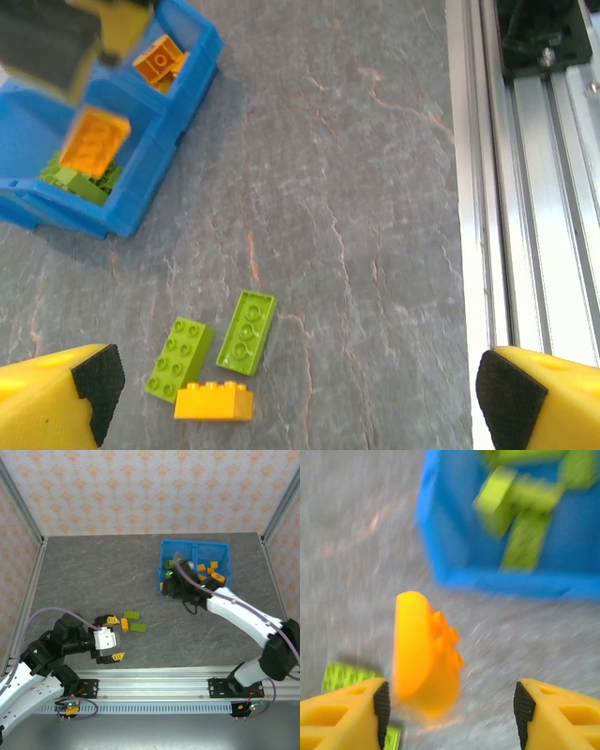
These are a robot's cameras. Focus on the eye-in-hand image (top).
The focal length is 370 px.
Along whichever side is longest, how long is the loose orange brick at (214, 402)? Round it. 6 cm
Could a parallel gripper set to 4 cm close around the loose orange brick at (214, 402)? yes
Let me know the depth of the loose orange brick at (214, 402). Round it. 26 cm
